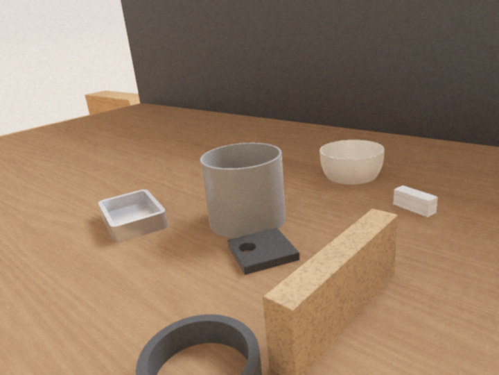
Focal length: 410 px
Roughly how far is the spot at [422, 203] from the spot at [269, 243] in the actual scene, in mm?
205 mm.
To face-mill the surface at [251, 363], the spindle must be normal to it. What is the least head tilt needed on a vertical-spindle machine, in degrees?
0 degrees.
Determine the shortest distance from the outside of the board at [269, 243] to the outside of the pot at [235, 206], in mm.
6 mm.
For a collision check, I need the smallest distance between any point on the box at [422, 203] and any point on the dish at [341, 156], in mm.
70 mm.
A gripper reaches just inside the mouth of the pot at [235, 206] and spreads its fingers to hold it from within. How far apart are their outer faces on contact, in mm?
98 mm.
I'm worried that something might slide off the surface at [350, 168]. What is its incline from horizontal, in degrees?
85 degrees.
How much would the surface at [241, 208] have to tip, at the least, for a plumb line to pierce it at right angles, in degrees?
90 degrees.
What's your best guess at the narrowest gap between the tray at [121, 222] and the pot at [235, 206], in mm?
58 mm.
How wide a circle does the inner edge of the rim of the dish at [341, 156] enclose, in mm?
96 mm.
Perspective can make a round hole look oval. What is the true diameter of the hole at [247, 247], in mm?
21 mm.
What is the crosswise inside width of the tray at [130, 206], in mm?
62 mm.
